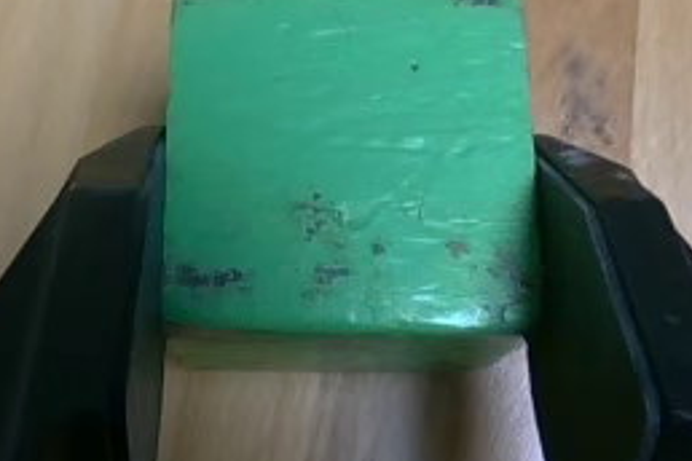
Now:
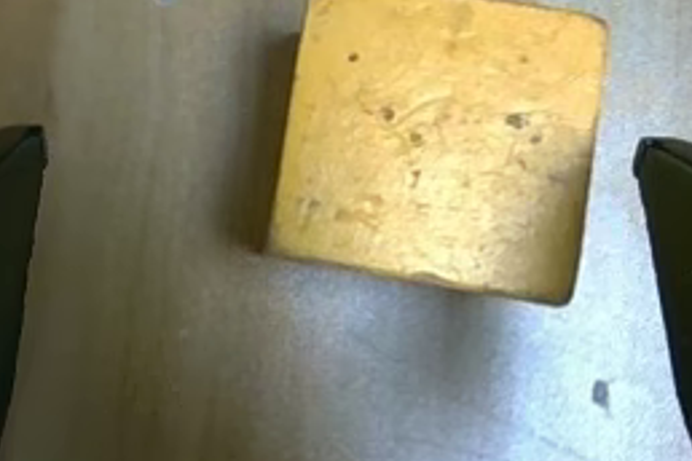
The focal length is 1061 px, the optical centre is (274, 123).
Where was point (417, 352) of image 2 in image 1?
out of view
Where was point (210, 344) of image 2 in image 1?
out of view
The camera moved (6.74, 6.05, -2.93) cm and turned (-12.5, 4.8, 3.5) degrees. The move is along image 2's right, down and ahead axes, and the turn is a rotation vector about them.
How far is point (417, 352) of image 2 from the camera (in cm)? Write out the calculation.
Same point in image 1: out of view, so can't triangulate
Depth ≈ 16.5 cm
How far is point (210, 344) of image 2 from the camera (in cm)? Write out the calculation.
Same point in image 1: out of view, so can't triangulate
Depth ≈ 16.4 cm
